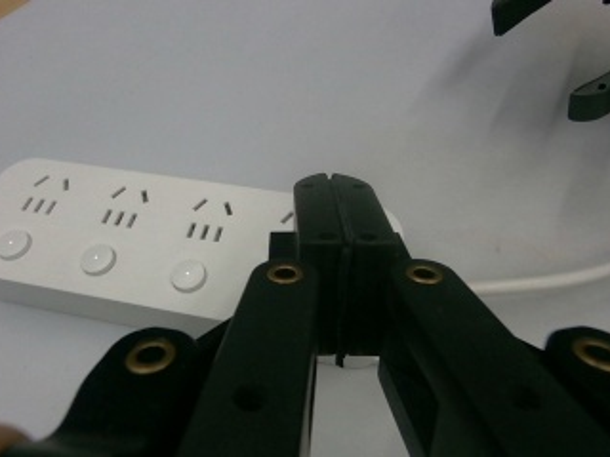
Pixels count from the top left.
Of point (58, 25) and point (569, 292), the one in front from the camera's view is point (569, 292).
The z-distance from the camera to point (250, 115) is 27.3 cm.
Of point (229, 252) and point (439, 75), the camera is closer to point (229, 252).
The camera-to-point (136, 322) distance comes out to 19.0 cm.
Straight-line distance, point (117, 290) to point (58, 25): 28.0 cm.
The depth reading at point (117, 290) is 17.3 cm.
